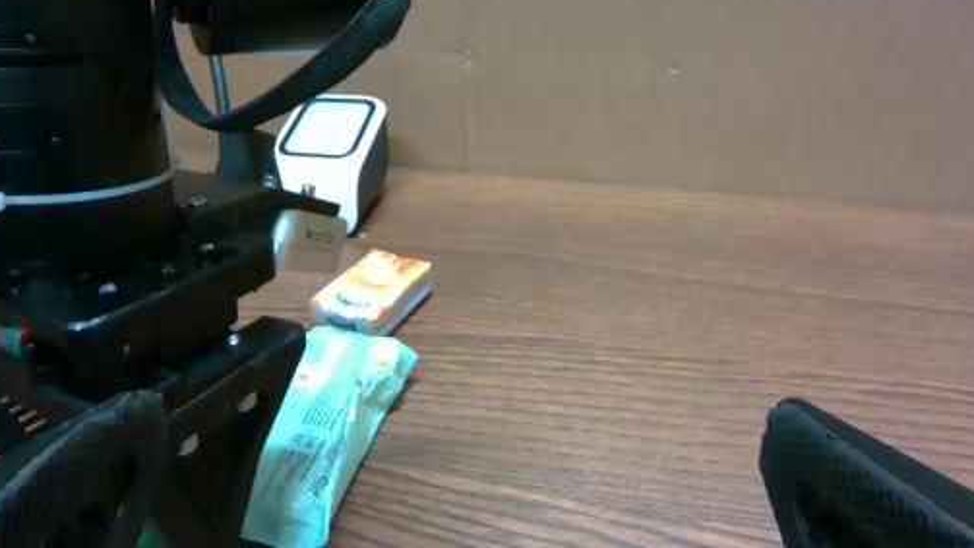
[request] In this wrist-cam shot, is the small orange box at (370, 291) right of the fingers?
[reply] No.
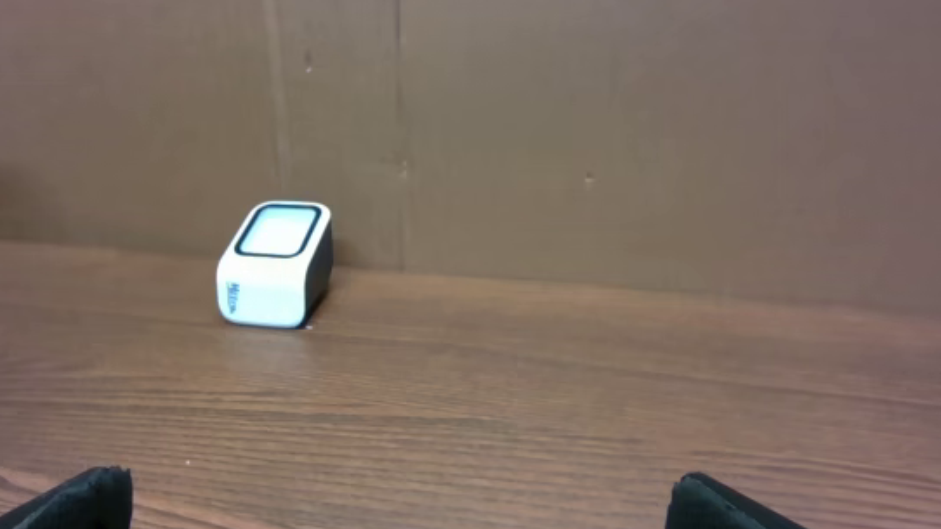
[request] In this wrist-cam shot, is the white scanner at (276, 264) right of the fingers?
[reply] No.
